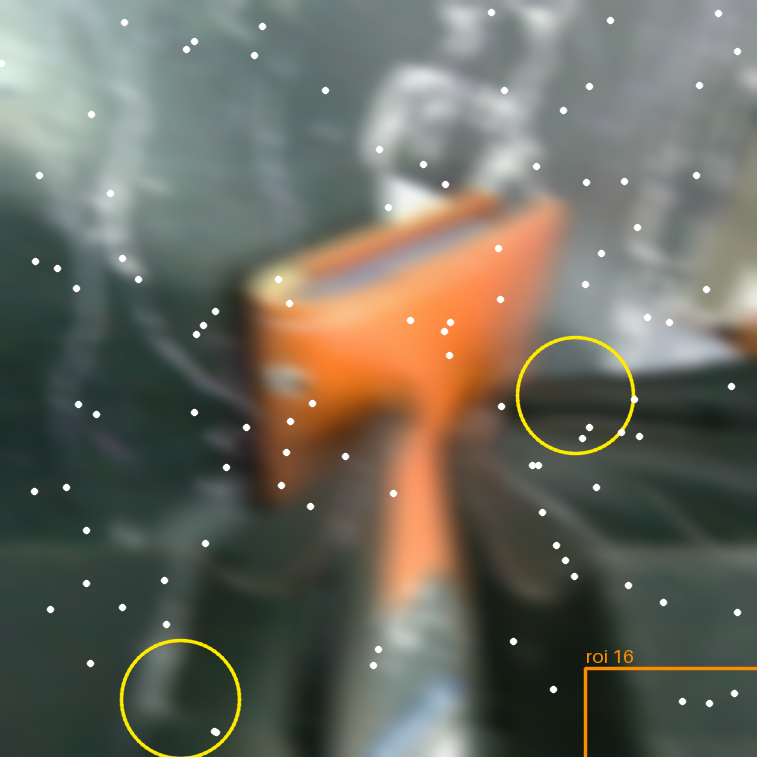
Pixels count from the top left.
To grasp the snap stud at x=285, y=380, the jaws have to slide left.
